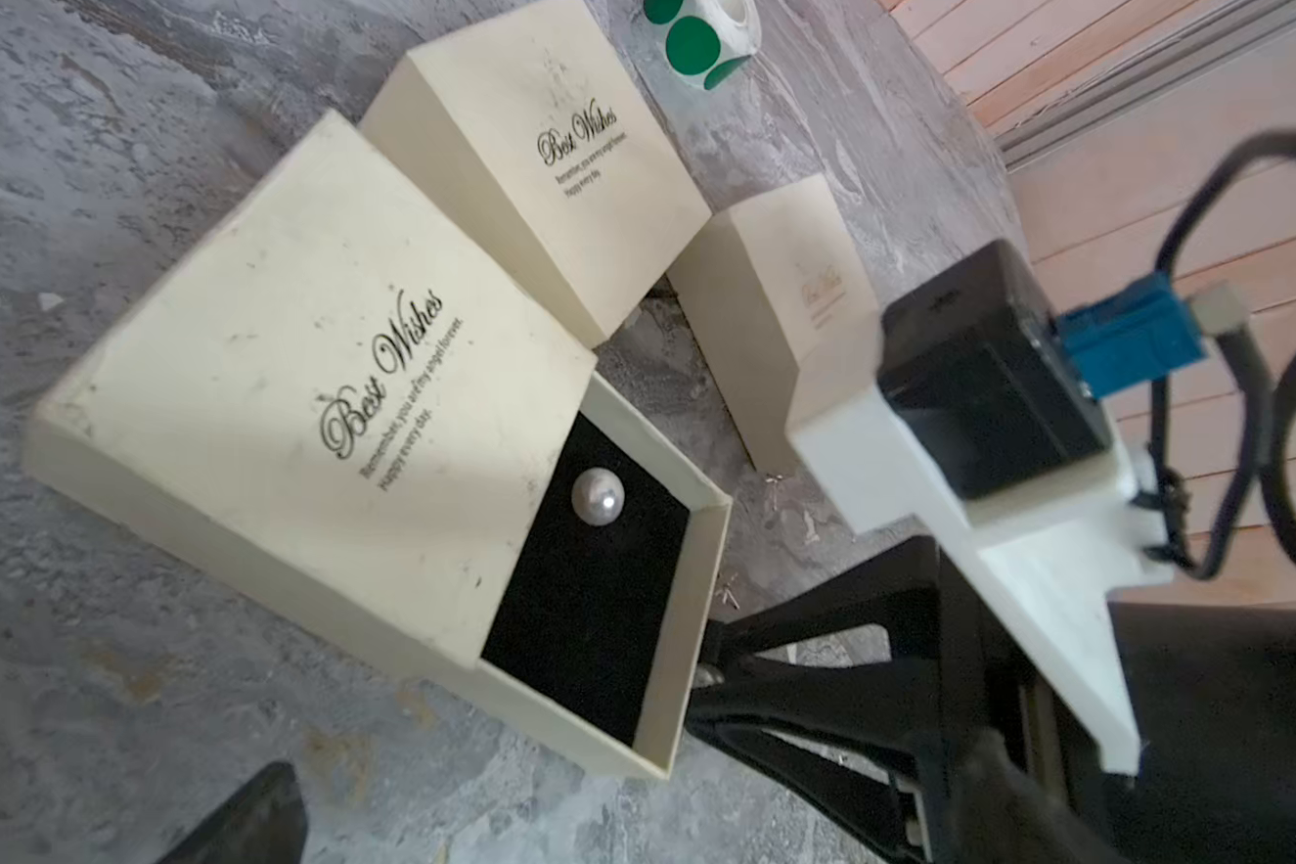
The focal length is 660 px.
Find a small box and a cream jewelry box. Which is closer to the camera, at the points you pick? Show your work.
Small box: pixel (512, 118), depth ≈ 16.9 cm
Cream jewelry box: pixel (335, 416), depth ≈ 11.8 cm
Depths: 11.8 < 16.9
Closer: cream jewelry box
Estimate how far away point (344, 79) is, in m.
0.180
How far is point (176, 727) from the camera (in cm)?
12.0
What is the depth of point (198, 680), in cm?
12.4
